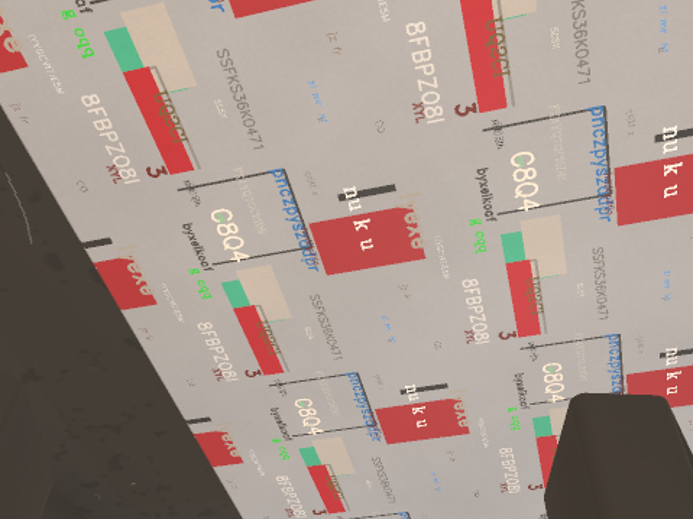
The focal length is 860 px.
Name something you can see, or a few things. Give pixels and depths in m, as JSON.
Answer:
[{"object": "box", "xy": [492, 188], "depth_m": 0.186}]

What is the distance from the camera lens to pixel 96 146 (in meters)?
0.181

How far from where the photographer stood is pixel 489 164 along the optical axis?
18.2cm

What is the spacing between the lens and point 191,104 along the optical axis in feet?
0.571

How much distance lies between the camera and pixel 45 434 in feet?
1.116

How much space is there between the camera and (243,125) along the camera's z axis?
17.7 centimetres

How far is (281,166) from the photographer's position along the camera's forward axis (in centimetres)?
18.4

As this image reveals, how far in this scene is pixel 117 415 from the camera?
331 millimetres

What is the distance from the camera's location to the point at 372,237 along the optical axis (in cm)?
19.6
